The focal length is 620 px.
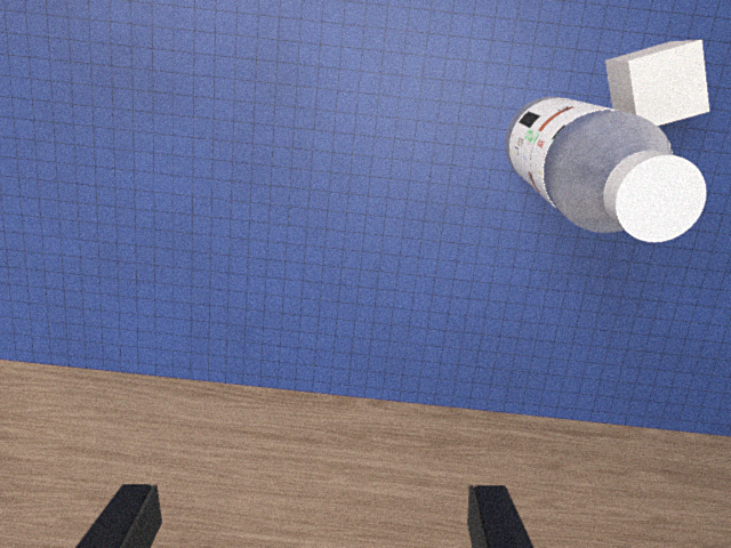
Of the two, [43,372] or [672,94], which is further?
[43,372]

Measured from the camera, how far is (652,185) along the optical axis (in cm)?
21.2

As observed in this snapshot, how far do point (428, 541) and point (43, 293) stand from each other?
103.6 centimetres

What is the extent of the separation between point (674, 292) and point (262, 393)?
34.02 inches

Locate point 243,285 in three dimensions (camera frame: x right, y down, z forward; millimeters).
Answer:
(-77, 8, 397)

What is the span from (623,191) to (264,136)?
219 millimetres

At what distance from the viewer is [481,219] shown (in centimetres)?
37.8

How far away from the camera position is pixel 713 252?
1.249ft

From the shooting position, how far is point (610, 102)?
1.160ft

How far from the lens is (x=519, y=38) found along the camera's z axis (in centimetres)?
34.4

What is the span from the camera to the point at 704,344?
401 mm

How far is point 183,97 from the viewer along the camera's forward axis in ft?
1.181

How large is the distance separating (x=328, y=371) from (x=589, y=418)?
179 millimetres

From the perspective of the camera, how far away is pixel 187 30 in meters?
0.348

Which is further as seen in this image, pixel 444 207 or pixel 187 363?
pixel 187 363

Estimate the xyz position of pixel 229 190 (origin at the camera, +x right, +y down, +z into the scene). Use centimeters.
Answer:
(-8.2, -5.1, 37.7)
